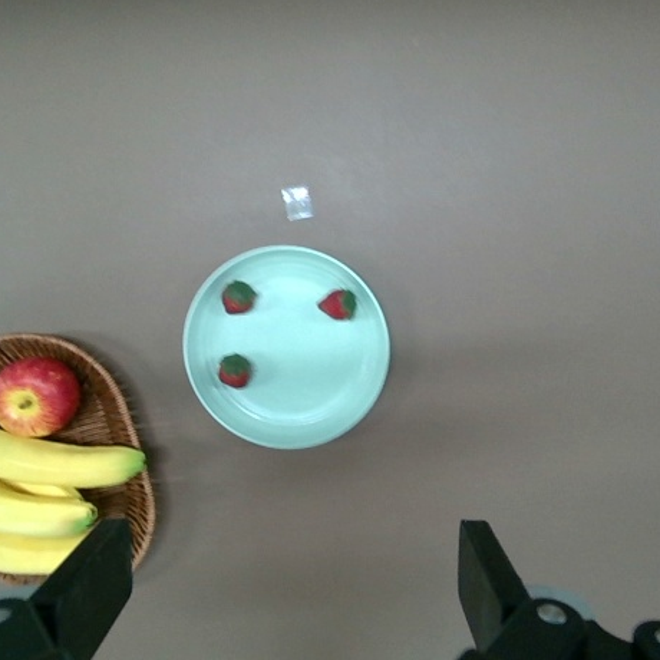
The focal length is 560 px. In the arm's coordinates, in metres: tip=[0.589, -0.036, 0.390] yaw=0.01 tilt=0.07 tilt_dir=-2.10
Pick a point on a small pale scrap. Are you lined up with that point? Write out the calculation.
Small pale scrap: at (296, 197)
Where the gripper would land: (336, 325)
Error right in the picture ≈ -0.037 m
Error up in the picture ≈ 0.125 m
Picture right, in the arm's axes = (cos(yaw), sin(yaw)) = (cos(0.01), sin(0.01)) = (1.000, 0.010)
Picture up, in the arm's axes = (-sin(yaw), cos(yaw)) = (-0.010, 1.000)
Move = error right × picture right + error up × picture up = -0.037 × (1.000, 0.010) + 0.125 × (-0.010, 1.000) = (-0.038, 0.125) m
New position = tip + move = (0.589, -0.036) + (-0.038, 0.125) = (0.551, 0.089) m
Distance to move = √((-0.038)² + 0.125²) = 0.131 m
Lined up (within 0.02 m)? 0.131 ≥ 0.02, so no
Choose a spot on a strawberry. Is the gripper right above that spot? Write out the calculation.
Strawberry: at (337, 304)
Where the gripper would land: (336, 325)
Error right in the picture ≈ 0.003 m
Error up in the picture ≈ 0.023 m
Picture right, in the arm's axes = (cos(yaw), sin(yaw)) = (cos(0.01), sin(0.01)) = (1.000, 0.010)
Picture up, in the arm's axes = (-sin(yaw), cos(yaw)) = (-0.010, 1.000)
Move = error right × picture right + error up × picture up = 0.003 × (1.000, 0.010) + 0.023 × (-0.010, 1.000) = (0.003, 0.023) m
New position = tip + move = (0.589, -0.036) + (0.003, 0.023) = (0.592, -0.013) m
Distance to move = √(0.003² + 0.023²) = 0.023 m
Lined up (within 0.02 m)? 0.023 ≥ 0.02, so no
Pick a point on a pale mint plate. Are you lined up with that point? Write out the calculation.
Pale mint plate: at (316, 383)
Where the gripper would land: (336, 325)
Error right in the picture ≈ -0.021 m
Error up in the picture ≈ -0.059 m
Picture right, in the arm's axes = (cos(yaw), sin(yaw)) = (cos(0.01), sin(0.01)) = (1.000, 0.010)
Picture up, in the arm's axes = (-sin(yaw), cos(yaw)) = (-0.010, 1.000)
Move = error right × picture right + error up × picture up = -0.021 × (1.000, 0.010) + (-0.059) × (-0.010, 1.000) = (-0.020, -0.059) m
New position = tip + move = (0.589, -0.036) + (-0.020, -0.059) = (0.569, -0.095) m
Distance to move = √((-0.020)² + (-0.059)²) = 0.062 m
Lined up (within 0.02 m)? 0.062 ≥ 0.02, so no
